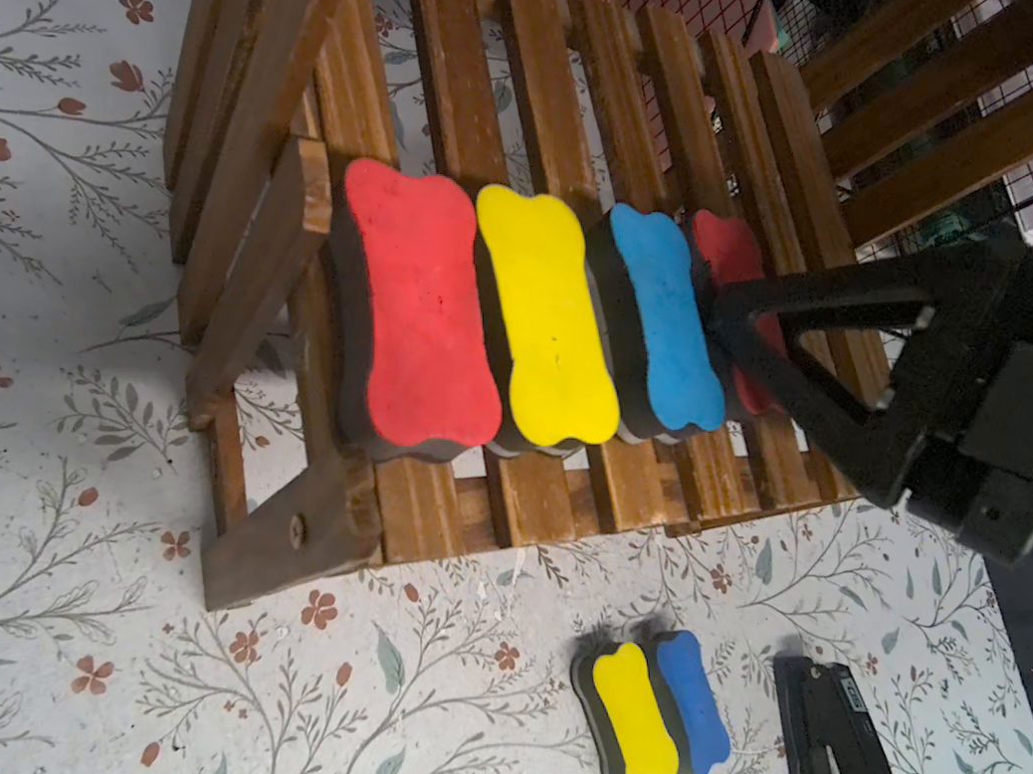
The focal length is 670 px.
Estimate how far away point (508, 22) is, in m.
0.24
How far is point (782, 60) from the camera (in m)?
0.33
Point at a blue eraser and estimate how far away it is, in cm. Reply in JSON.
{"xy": [683, 684], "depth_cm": 36.5}
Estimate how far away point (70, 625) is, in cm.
25.2
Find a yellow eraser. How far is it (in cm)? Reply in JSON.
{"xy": [563, 403], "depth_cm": 17.9}
